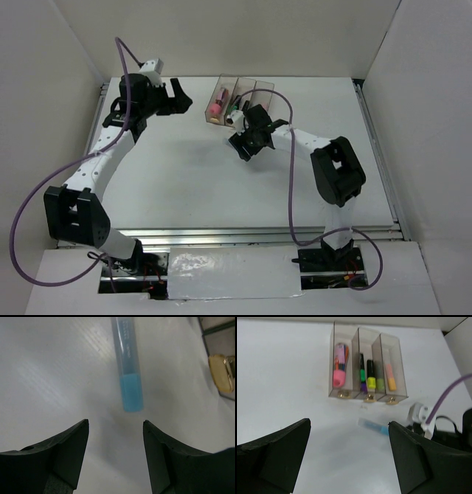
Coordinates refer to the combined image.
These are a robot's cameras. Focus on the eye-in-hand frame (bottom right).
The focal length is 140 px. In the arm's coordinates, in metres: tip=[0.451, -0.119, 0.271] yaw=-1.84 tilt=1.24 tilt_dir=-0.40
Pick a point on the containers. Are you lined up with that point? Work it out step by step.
Containers: at (355, 361)
Where the gripper would land if it went straight down: (317, 442)
Offset right in the picture ≈ 0.092 m
Offset up in the picture ≈ 0.256 m
Picture right, in the arm's axes = (cos(yaw), sin(yaw)) = (cos(-1.84), sin(-1.84)) = (-0.266, -0.964)
Picture up, in the arm's axes = (-sin(yaw), cos(yaw)) = (0.964, -0.266)
Move = offset right * picture right + offset up * picture up = 0.092 * (-0.266, -0.964) + 0.256 * (0.964, -0.266) = (0.222, -0.157) m
Target = tip + move = (0.451, -0.119) + (0.222, -0.157) = (0.673, -0.276) m
Length of the move = sqrt(0.222^2 + (-0.157)^2) = 0.272 m
Lined up (within 0.02 m)? 0.272 >= 0.02, so no
